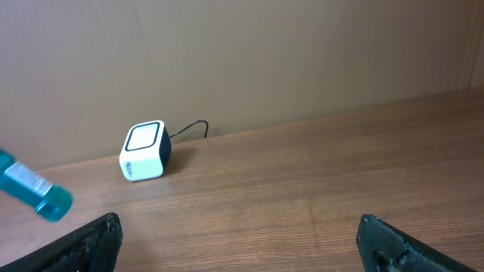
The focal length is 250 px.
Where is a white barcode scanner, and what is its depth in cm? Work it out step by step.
Location: (147, 148)
Edge pixels: (120, 155), (170, 146)
Size in the image = √((170 − 120)² + (155 − 146)²) = 51 px
Real size ≈ 10.7 cm
Distance = focal length × real size ÷ size in the image = 250 × 10.7 ÷ 51 = 52.5 cm
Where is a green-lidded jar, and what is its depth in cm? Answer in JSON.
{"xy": [44, 196], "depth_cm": 31.7}
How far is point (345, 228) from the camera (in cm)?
30.4
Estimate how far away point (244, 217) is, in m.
0.36
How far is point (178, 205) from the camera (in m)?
0.42
